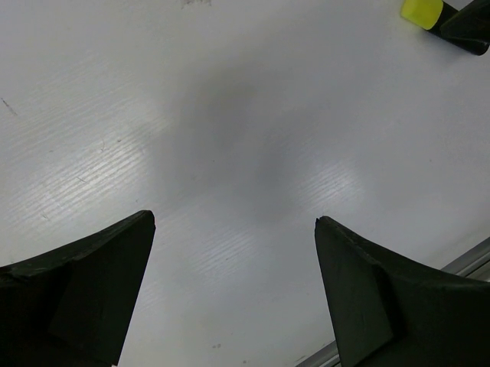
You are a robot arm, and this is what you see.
fingertips to the yellow-ended highlighter near (429, 14) (centimeters) = 28.5
